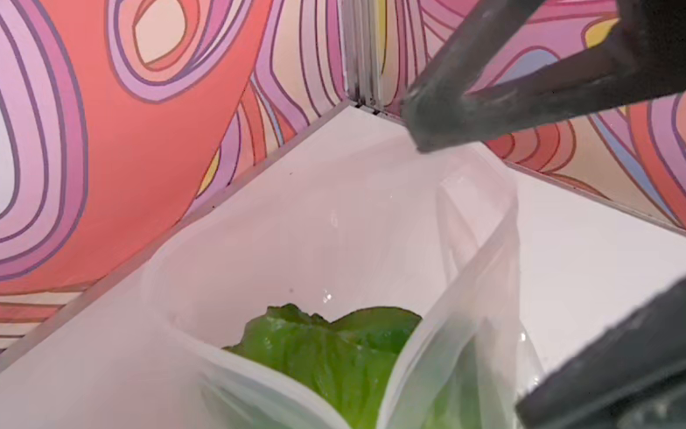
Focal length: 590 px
Query: How far is the spot at pixel (613, 155) away from the spot at pixel (594, 230)?
(A) 0.401 m
(B) 0.055 m
(C) 0.206 m
(D) 0.106 m
Result: D
Query: How far is the spot at pixel (409, 42) away from the spot at pixel (137, 260)?
(A) 1.319 m
(B) 0.404 m
(C) 0.223 m
(D) 0.730 m
Result: B
Query: How far is the spot at pixel (158, 97) away from the spot at pixel (423, 24)?
(A) 0.323 m
(B) 0.174 m
(C) 0.601 m
Result: A
Query: Along the viewing direction, how far away is the spot at pixel (613, 155)?
(A) 0.624 m
(B) 0.307 m
Result: A
Query: The spot at pixel (81, 323) — depth?
(A) 0.262 m
(B) 2.380 m
(C) 0.546 m
(D) 1.140 m
Result: C
